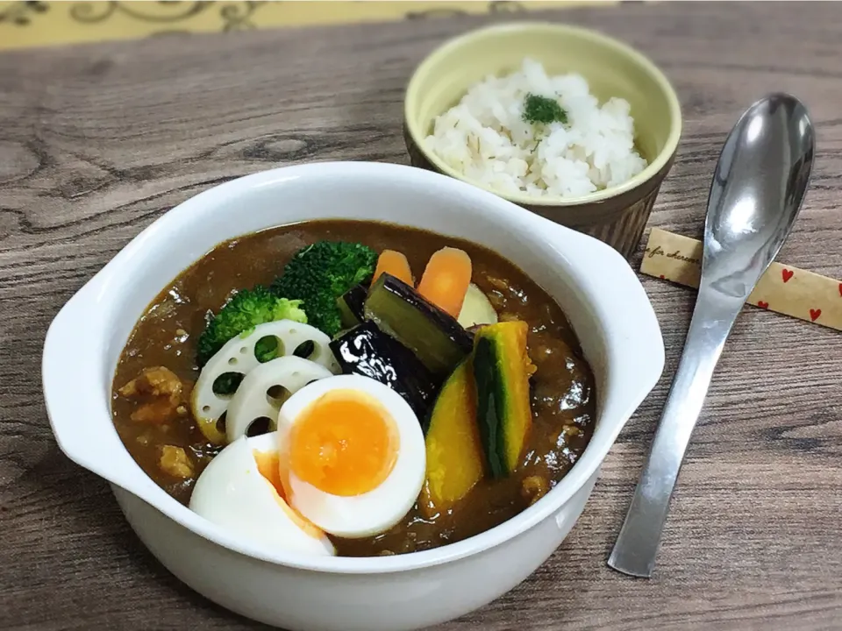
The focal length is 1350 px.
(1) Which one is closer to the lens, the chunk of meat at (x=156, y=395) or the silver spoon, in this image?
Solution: the chunk of meat
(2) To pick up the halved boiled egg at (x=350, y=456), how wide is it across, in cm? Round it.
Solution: 5 centimetres
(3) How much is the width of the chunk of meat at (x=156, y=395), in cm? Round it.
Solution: 2 centimetres
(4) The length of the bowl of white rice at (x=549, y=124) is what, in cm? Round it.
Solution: 11 centimetres
